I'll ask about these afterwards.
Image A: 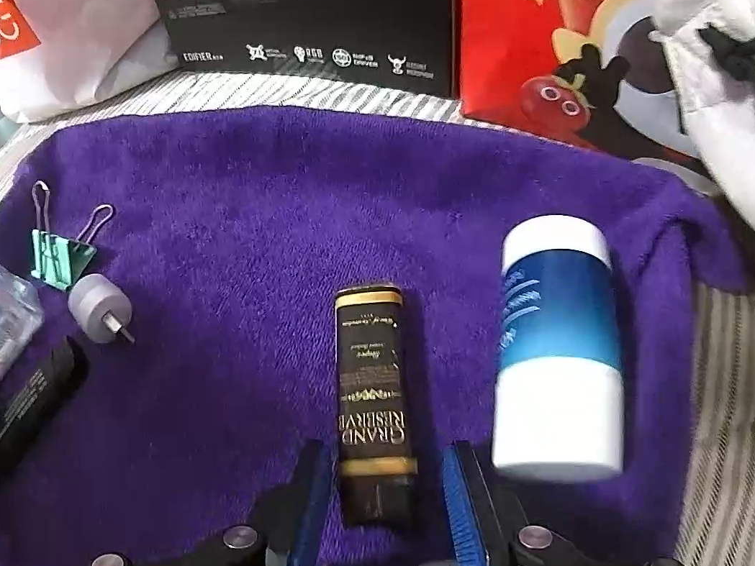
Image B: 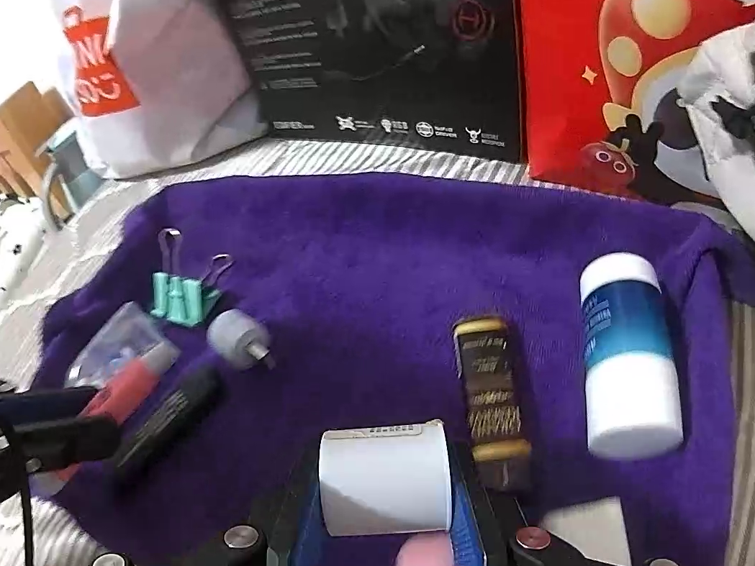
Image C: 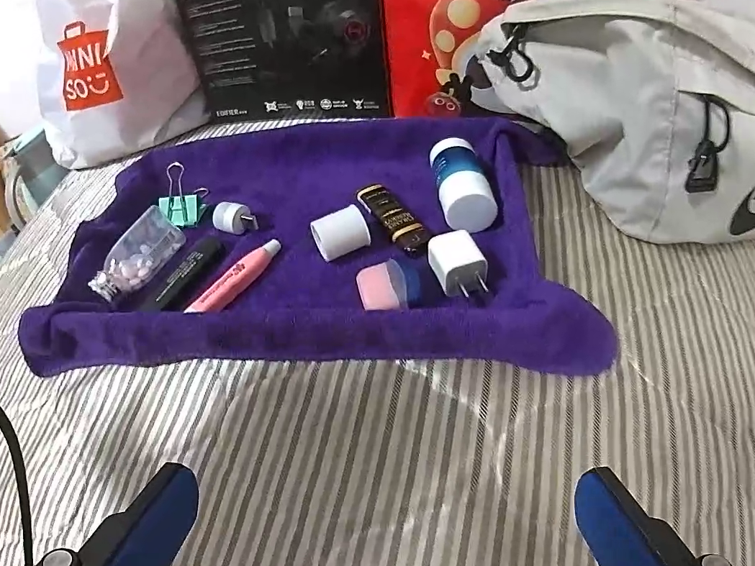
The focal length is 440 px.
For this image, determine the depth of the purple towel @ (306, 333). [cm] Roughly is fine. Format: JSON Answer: {"value_cm": 23}
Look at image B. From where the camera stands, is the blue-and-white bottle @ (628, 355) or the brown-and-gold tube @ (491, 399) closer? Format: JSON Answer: {"value": "blue-and-white bottle"}
